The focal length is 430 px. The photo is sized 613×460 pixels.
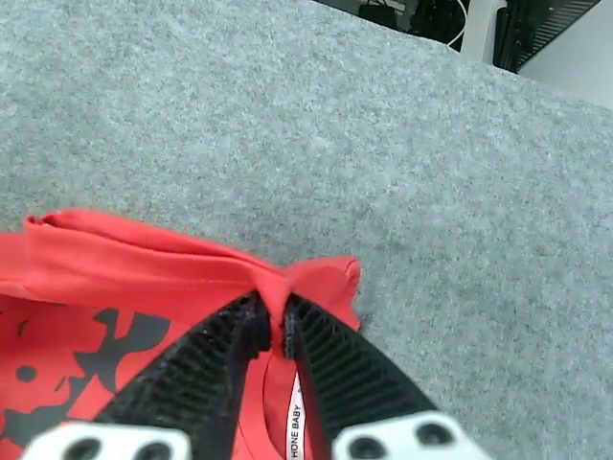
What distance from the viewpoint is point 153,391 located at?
0.087 meters

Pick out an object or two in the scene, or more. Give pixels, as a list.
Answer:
- white label (295, 422)

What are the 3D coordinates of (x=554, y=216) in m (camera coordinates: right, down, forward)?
(0.173, -0.006, 0.299)

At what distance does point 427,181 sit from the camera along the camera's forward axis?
0.294 m

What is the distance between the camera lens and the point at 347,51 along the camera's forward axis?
0.305 m

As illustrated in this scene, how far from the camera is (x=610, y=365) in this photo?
0.285 m

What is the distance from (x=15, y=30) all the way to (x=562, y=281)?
15.66 inches

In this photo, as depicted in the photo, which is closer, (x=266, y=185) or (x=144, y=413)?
(x=144, y=413)

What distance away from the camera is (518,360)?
0.917 ft

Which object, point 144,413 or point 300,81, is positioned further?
point 300,81

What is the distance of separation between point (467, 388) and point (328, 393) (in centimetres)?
22.1

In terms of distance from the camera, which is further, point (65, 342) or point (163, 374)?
point (65, 342)

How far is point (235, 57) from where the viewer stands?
296 millimetres

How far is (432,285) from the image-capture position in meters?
0.283

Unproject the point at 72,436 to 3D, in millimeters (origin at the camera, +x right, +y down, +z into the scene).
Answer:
(-38, 35, 72)

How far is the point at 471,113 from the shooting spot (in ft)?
1.005

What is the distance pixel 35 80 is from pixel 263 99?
0.478 feet

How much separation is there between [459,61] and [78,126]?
263 mm
